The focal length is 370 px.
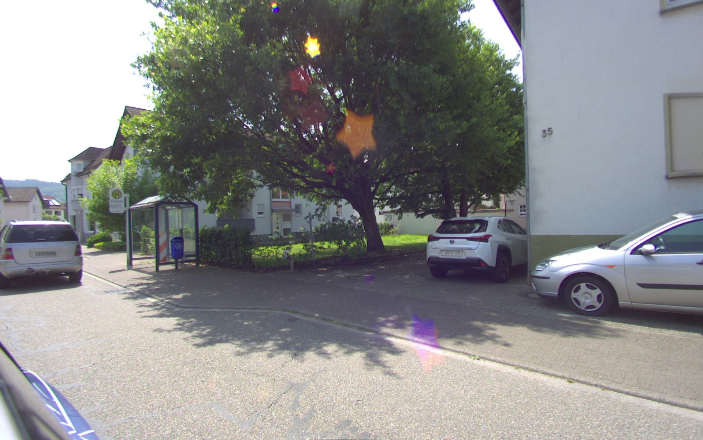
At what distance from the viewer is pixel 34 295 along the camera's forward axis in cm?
864

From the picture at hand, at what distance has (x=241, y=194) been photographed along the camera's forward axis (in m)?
17.7

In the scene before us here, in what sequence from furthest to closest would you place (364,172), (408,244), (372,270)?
(408,244) → (364,172) → (372,270)

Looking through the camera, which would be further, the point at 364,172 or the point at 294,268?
the point at 364,172

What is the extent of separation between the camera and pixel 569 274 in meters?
5.34

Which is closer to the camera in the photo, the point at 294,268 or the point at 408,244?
the point at 294,268

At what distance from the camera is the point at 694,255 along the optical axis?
14.7 feet

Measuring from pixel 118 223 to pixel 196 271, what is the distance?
46.3 ft

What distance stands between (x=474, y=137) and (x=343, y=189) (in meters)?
5.52

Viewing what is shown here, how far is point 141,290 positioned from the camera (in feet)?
29.9

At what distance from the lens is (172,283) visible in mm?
9773

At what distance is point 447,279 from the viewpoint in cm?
884

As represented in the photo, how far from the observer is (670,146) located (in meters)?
6.22

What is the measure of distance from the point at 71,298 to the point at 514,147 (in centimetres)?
1780

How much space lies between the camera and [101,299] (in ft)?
26.2

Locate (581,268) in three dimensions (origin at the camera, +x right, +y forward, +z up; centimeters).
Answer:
(337, 523, -69)

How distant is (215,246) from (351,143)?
609cm

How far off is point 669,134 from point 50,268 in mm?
13616

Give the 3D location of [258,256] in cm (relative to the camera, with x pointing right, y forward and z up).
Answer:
(-269, 1122, -111)

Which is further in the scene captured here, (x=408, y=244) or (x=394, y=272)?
(x=408, y=244)

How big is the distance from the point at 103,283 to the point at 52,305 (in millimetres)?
3316

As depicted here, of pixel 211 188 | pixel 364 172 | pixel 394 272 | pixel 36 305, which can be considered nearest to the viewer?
pixel 36 305

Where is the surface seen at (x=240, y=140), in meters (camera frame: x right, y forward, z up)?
(-3.26, 11.25, 2.33)
